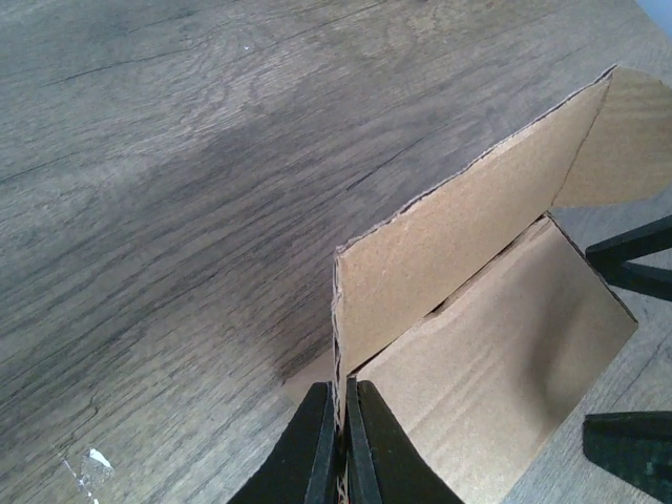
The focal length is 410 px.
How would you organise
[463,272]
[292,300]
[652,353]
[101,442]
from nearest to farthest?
[463,272] < [101,442] < [292,300] < [652,353]

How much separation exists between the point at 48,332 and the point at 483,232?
196 millimetres

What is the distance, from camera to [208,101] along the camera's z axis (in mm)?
252

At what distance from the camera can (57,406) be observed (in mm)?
183

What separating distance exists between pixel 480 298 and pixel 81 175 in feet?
0.685

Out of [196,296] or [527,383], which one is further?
[196,296]

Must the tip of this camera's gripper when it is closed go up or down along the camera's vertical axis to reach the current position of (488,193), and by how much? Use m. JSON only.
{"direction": "up", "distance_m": 0.051}

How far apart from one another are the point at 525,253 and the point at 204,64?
22.4 centimetres

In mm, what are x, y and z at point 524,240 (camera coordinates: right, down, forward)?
(69, -5, 153)

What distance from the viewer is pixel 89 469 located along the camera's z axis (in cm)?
17.9

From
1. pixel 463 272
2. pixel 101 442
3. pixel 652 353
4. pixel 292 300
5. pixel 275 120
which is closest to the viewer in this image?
pixel 463 272

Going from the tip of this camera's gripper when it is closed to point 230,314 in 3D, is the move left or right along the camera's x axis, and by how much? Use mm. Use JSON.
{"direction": "left", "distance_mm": 59}

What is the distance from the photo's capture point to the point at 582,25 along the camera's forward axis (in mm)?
392

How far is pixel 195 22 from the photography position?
267 mm

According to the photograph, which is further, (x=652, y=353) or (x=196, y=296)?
(x=652, y=353)

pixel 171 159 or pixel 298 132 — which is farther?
pixel 298 132

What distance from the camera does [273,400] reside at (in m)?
0.210

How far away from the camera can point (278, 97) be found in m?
0.268

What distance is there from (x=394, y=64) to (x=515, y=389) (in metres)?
0.255

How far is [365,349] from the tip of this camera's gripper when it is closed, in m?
0.021

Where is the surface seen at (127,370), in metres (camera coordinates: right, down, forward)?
(-0.102, 0.055, 0.195)

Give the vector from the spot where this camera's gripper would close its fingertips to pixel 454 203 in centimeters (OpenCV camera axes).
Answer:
(2.6, -4.7, 0.2)

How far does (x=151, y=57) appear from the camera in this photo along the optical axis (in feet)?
0.821

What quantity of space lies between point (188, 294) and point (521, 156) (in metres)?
0.171

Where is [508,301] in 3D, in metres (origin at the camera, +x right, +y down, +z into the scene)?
(0.059, 0.016, 0.143)

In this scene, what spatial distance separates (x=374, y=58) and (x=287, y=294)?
190 millimetres

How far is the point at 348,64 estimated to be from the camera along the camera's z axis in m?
0.293
